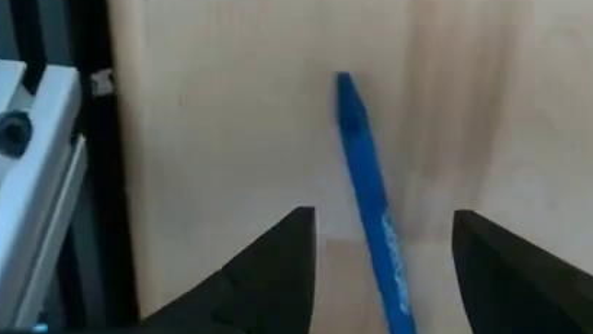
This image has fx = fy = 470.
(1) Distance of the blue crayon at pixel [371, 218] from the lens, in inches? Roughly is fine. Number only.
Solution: 5
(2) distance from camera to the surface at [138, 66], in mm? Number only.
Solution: 124
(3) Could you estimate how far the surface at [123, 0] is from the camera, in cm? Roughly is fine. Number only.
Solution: 12
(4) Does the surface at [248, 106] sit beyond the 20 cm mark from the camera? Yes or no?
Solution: No
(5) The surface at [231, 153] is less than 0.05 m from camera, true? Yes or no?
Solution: No
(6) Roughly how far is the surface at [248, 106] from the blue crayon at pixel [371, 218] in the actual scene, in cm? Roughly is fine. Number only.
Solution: 4
